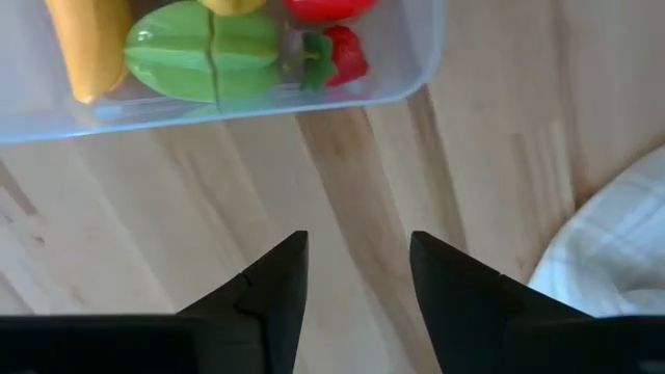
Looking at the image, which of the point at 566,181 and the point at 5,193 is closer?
the point at 5,193

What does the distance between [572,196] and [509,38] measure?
128 mm

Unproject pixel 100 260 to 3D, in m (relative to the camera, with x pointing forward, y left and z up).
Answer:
(0.228, 0.161, -0.048)

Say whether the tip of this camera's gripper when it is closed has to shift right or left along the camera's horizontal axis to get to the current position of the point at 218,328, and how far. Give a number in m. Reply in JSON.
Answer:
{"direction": "left", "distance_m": 0.025}

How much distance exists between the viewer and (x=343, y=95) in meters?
0.215

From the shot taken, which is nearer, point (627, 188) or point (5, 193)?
point (5, 193)

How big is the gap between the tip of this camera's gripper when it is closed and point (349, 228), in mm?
133

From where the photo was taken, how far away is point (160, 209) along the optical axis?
0.223 m

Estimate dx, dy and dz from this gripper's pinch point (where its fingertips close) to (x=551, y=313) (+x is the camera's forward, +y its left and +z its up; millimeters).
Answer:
(-51, -28, -2)

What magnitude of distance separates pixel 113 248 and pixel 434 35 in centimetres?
25.5

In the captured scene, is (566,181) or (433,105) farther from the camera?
(566,181)

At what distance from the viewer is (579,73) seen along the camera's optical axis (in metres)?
0.228

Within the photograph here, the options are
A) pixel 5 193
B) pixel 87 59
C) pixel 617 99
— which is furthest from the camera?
pixel 617 99

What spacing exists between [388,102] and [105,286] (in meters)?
0.232

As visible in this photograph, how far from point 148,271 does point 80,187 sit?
0.230 ft

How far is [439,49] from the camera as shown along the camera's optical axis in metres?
0.215

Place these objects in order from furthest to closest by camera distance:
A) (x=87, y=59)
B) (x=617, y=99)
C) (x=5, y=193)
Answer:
(x=617, y=99) > (x=5, y=193) > (x=87, y=59)

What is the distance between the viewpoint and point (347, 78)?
18.7 centimetres

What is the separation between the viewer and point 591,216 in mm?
251

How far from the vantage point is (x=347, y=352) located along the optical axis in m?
0.271

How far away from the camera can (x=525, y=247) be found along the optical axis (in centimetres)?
26.2

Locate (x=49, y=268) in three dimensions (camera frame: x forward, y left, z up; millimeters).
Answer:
(226, 194, -53)

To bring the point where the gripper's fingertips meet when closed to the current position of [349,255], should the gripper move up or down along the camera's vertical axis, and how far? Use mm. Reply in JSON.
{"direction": "down", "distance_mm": 29}

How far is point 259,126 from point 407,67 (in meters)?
0.103

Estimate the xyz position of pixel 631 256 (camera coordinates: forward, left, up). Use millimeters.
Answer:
(252, -224, -50)

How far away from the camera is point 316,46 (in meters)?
0.174

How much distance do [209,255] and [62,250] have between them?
0.313ft
